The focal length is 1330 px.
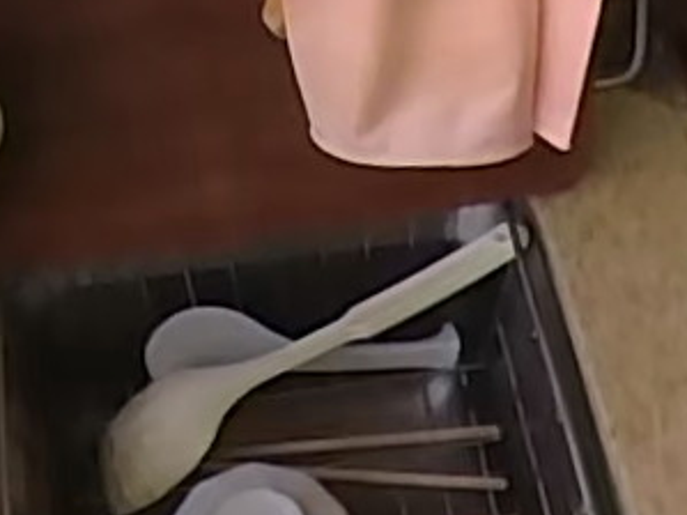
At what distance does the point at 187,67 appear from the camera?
728mm

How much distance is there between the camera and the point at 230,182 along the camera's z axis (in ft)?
2.401

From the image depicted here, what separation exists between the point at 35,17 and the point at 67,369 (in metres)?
0.241

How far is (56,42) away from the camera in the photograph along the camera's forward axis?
2.343ft

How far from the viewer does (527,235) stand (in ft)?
2.567

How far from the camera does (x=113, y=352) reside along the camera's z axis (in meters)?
0.843

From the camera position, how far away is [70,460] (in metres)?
0.934

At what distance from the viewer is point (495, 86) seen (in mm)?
612

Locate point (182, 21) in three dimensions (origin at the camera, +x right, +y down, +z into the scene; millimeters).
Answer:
(-87, -126, 724)

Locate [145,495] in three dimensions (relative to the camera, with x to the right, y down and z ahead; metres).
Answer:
(-0.118, 0.142, 0.786)

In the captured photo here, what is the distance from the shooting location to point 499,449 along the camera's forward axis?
31.91 inches

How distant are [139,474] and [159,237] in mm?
141

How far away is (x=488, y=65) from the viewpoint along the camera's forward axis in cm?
61.2

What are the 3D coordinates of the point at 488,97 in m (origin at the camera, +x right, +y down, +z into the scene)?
(0.065, -0.072, 0.614)

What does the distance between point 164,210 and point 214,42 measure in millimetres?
97
